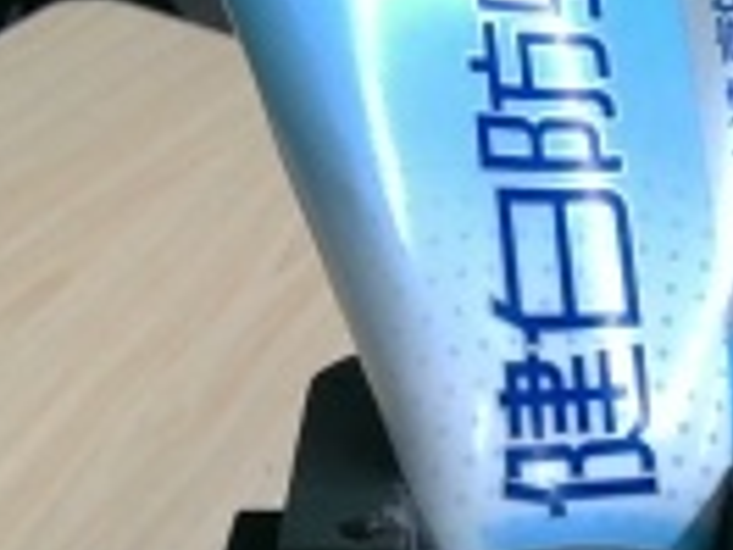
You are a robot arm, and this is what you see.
> which one closer to camera, the surface at [141, 158] or the surface at [624, 541]?
The surface at [624, 541].
> how far apart the toothpaste tube at [546, 202] and the surface at [258, 152]
Measure in centimeters.
Around 37.1 cm.
> distance camera the surface at [724, 308]
Measure in centimeters.
Around 8.5 cm.
> What depth does the camera see the toothpaste tube at [546, 202] at, in centimeters?
Around 8.4 cm.
